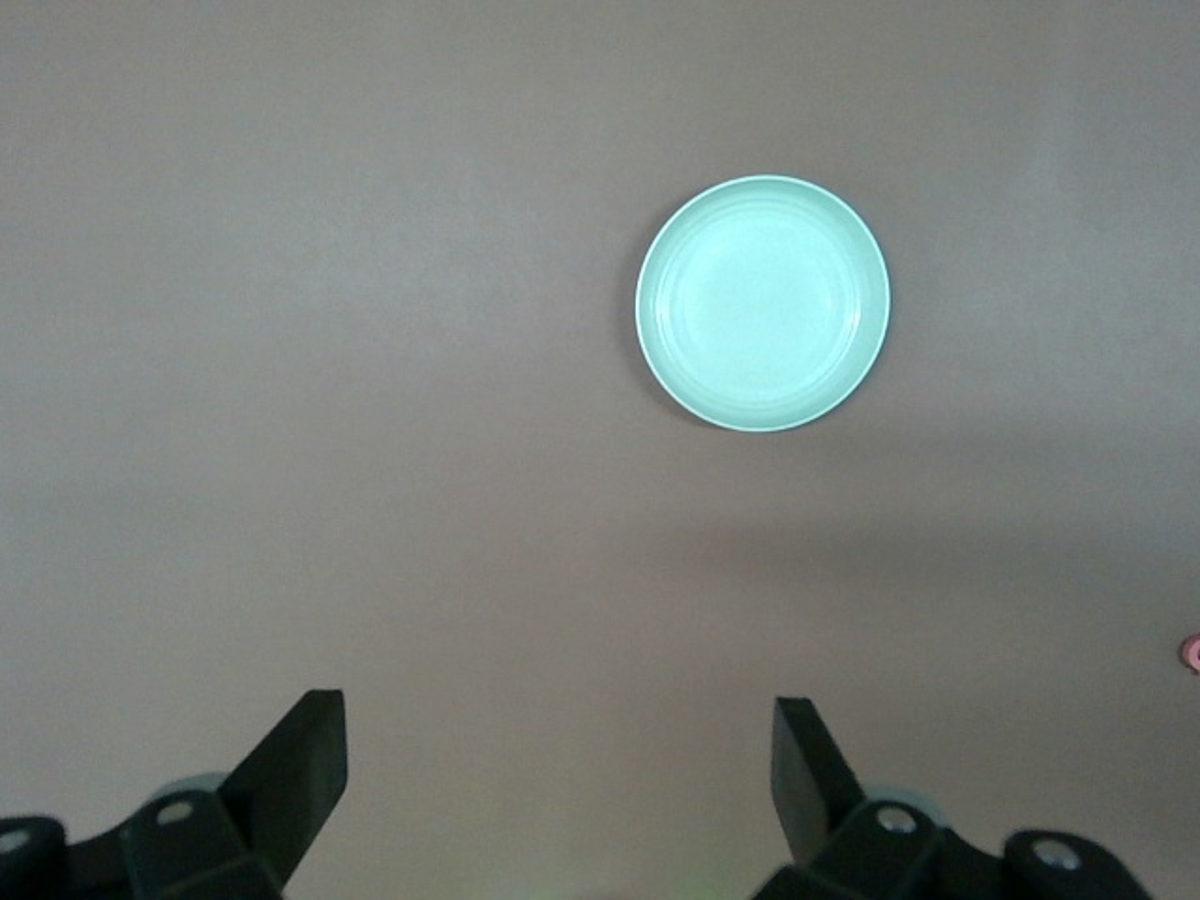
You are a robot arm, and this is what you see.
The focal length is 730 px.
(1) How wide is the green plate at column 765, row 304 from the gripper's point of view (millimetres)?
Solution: 202
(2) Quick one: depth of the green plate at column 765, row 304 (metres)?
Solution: 0.594
